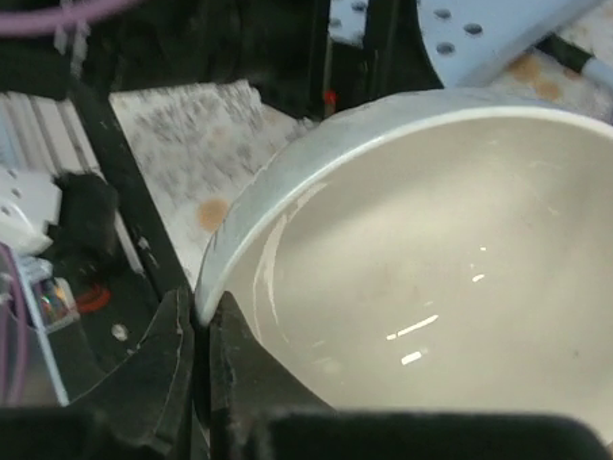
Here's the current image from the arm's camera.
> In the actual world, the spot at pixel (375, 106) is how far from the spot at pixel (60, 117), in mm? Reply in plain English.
~647mm
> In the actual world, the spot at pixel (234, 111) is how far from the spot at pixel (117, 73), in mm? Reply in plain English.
~422mm
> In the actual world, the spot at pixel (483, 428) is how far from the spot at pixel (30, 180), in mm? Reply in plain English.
~501mm
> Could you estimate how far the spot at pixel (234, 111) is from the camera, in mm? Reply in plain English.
The spot at pixel (234, 111) sits about 700mm away.
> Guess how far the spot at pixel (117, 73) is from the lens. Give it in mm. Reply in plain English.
I'd estimate 282mm.
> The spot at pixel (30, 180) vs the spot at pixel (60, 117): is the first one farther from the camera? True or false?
False.
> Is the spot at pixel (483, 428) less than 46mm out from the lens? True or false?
True.
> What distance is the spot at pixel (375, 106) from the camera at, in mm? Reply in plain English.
Looks like 133mm.
